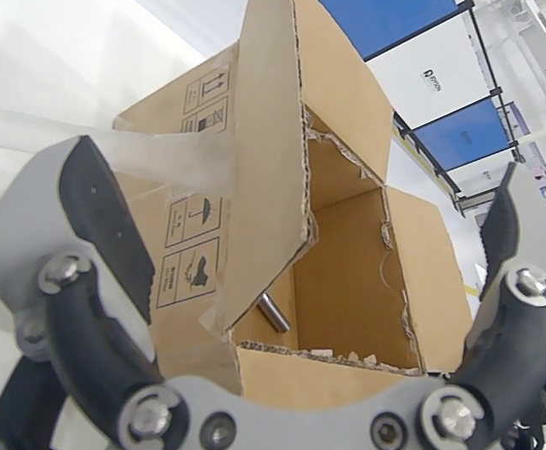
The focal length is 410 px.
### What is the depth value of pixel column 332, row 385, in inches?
About 11.0 in.

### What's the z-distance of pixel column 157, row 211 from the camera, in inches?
That's 11.6 in.

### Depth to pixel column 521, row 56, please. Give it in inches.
It's about 246.0 in away.

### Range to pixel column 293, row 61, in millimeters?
Its depth is about 159 mm.

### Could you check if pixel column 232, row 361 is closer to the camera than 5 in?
No.

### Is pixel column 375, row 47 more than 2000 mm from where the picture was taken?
Yes.

